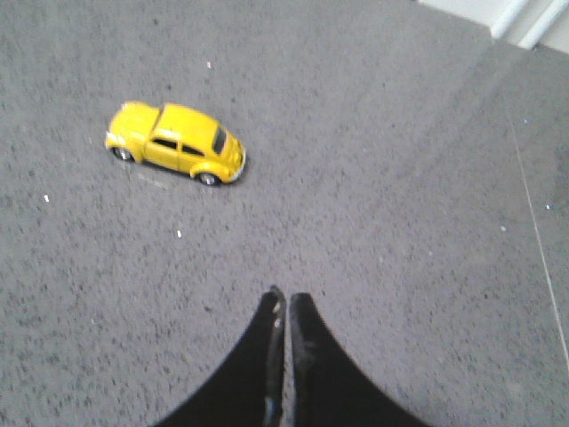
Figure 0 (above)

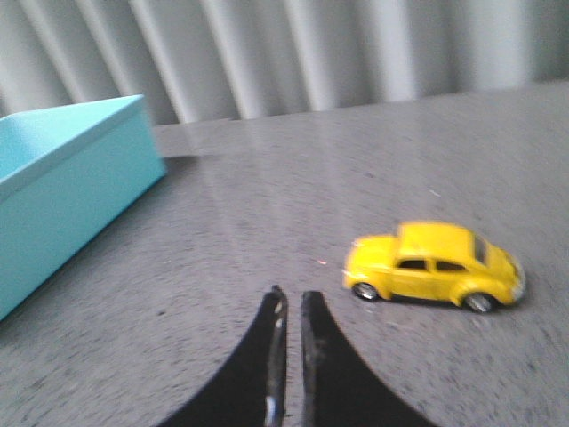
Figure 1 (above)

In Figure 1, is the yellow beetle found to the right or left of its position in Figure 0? right
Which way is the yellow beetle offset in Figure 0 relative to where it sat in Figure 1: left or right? left
